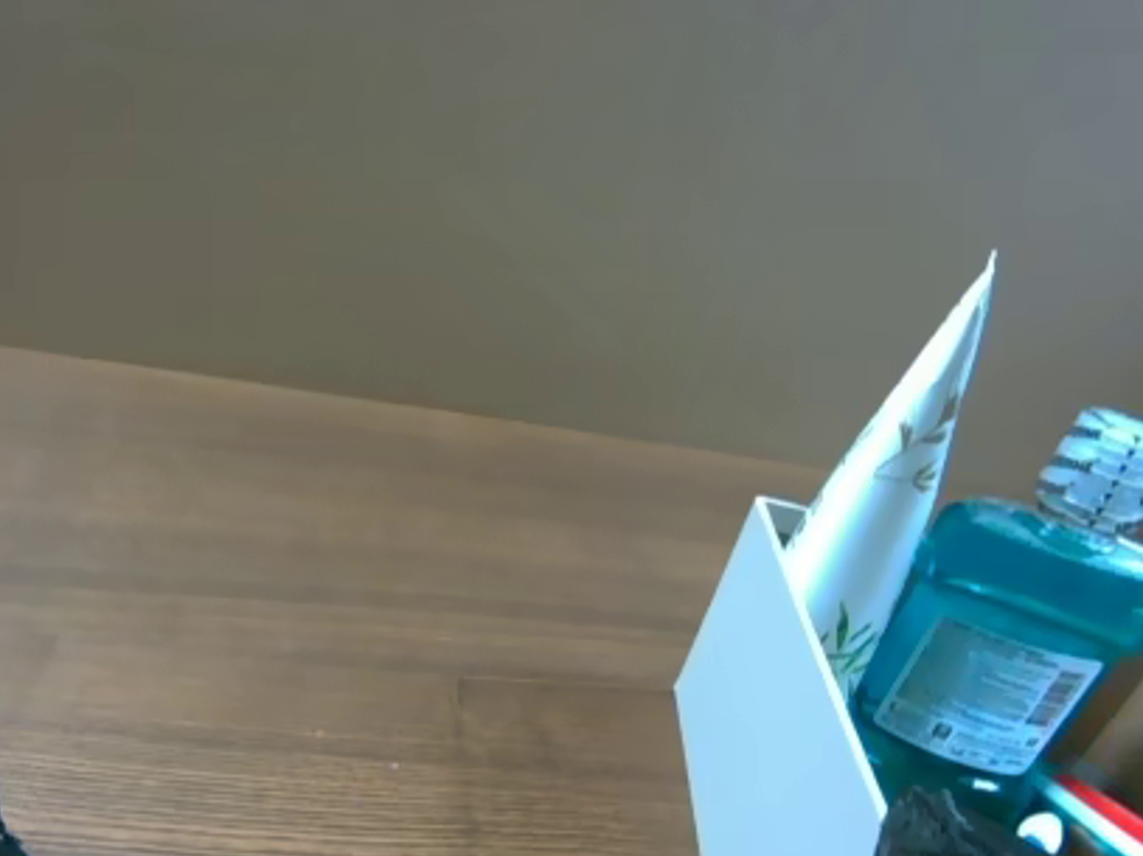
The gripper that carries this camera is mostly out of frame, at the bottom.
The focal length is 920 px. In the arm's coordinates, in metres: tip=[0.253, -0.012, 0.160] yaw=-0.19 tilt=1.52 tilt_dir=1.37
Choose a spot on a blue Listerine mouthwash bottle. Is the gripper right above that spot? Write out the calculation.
Blue Listerine mouthwash bottle: at (1037, 602)
Going straight down, the gripper lands: below the picture
Gap right in the picture ≈ 0.218 m
Gap up in the picture ≈ 0.188 m
Picture right, in the arm's axes = (cos(yaw), sin(yaw)) = (cos(-0.19), sin(-0.19)) = (0.982, -0.189)
Picture up, in the arm's axes = (-sin(yaw), cos(yaw)) = (0.189, 0.982)
Move = gap right × picture right + gap up × picture up = 0.218 × (0.982, -0.189) + 0.188 × (0.189, 0.982) = (0.250, 0.143) m
Goal = tip + move = (0.253, -0.012) + (0.250, 0.143) = (0.503, 0.131) m
Distance to move = √(0.250² + 0.143²) = 0.288 m
Lined up (within 0.02 m)? 0.288 ≥ 0.02, so no
